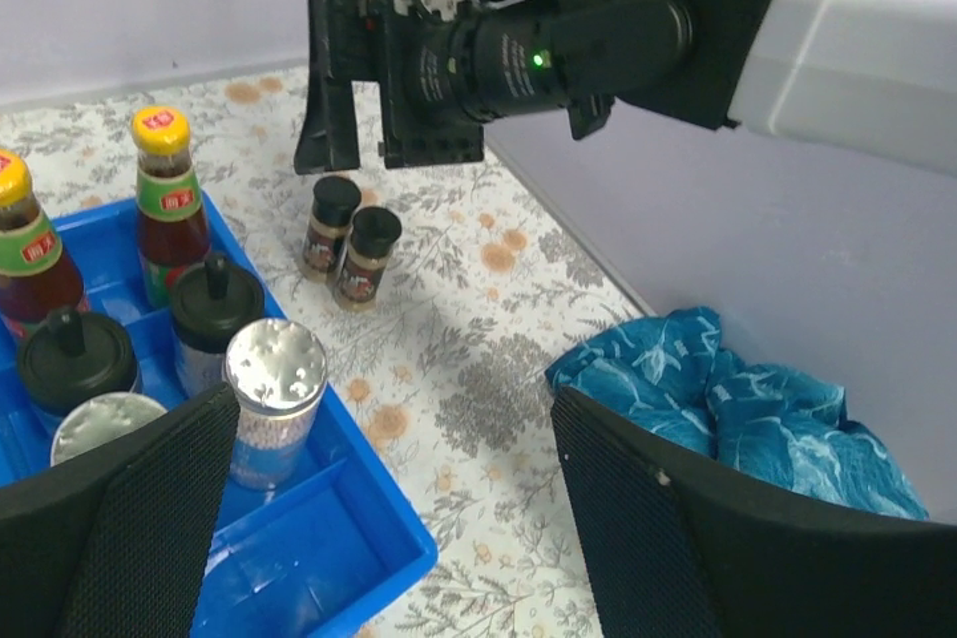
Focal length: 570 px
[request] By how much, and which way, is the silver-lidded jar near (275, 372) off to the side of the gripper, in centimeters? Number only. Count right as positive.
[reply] -6.9
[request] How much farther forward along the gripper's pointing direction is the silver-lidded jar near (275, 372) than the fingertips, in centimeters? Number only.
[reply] 10.0
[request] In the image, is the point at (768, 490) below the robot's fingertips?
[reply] Yes.
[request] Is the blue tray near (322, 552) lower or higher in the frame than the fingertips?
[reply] Lower.
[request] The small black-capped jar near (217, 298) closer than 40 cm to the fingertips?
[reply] Yes.
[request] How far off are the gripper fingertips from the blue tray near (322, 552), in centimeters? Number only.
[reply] 30.9
